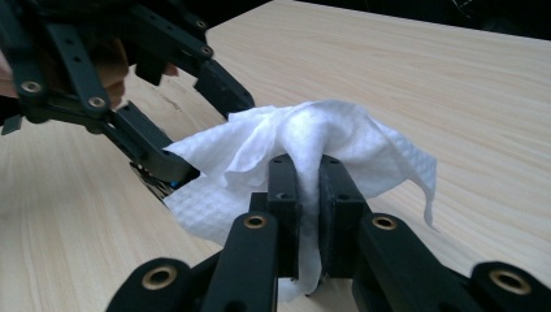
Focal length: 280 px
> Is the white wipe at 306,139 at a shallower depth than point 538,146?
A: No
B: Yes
B
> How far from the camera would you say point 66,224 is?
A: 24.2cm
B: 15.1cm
A
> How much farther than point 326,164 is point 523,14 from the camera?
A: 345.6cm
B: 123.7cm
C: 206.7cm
B
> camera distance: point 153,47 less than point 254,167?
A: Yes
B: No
B
